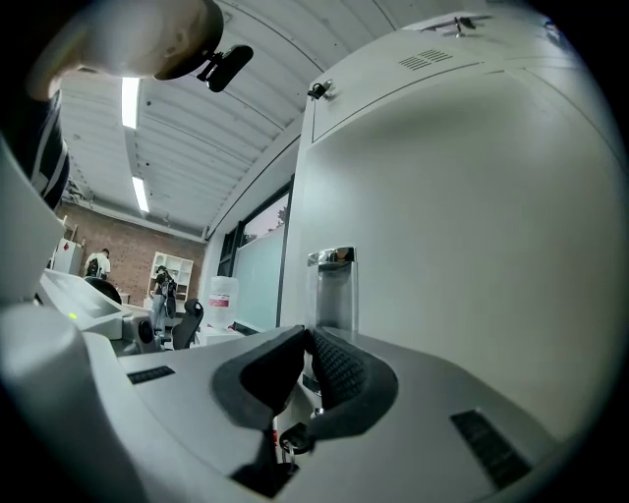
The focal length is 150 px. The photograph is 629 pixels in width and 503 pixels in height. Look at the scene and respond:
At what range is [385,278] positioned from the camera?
0.095 metres

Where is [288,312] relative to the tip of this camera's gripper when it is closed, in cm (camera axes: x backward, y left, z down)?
(-2.5, 1.5, 0.0)

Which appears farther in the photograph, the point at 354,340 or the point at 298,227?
the point at 298,227

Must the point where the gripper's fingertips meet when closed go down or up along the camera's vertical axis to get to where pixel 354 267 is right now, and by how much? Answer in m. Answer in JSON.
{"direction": "up", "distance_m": 0.044}

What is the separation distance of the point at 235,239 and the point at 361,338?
2980 millimetres

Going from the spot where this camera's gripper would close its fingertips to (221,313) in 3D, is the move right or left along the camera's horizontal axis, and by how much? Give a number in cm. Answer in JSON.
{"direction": "left", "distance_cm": 75.0}

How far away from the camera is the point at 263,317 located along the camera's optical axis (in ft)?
4.992

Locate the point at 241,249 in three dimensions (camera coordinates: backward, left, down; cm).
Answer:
(-250.2, 126.8, -10.6)

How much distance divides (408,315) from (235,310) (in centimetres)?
140.7

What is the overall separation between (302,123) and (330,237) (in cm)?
167.9

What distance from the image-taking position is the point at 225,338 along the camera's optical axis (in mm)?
1004

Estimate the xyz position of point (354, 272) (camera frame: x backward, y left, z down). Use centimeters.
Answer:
(-10.6, -3.1, 1.3)

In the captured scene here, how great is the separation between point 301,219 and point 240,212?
2.777 meters

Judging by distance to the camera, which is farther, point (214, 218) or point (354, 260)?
point (214, 218)

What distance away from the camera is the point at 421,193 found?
0.089 metres

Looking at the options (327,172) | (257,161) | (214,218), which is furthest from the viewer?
(214,218)

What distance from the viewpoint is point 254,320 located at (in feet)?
5.436

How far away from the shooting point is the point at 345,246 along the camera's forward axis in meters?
0.114

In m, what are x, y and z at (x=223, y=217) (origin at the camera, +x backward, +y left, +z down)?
(-2.698, 1.792, -0.754)

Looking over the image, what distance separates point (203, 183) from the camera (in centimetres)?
205.1

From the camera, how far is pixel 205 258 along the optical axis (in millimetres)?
3314

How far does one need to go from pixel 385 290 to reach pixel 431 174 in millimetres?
81

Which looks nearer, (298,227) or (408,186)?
(408,186)

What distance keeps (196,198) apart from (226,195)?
73.5 cm

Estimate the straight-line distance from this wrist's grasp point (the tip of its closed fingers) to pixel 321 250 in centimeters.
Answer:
6.2

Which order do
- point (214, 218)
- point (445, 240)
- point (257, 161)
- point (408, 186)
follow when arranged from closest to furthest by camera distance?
1. point (445, 240)
2. point (408, 186)
3. point (257, 161)
4. point (214, 218)

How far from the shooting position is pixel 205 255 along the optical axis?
11.198 feet
